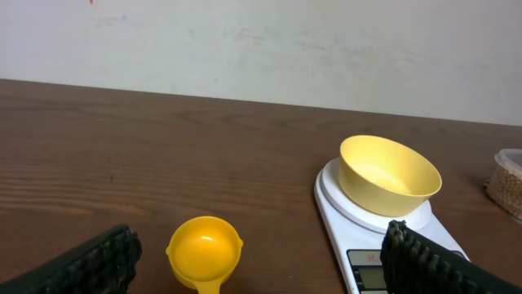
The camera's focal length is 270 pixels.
In the image from the wrist camera, what shift lines the gripper up on the yellow scoop located at x=204, y=249? Answer: Left: 57 mm, down: 132 mm.
In order to align with the scale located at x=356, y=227, should the arm translate left or right? Answer: Right.
What distance is the scale from the camera at? Answer: 298 mm.
Along the gripper's pointing direction, would the yellow scoop located at x=204, y=249 lie beyond a 66 mm advance? Answer yes or no. Answer: Yes.
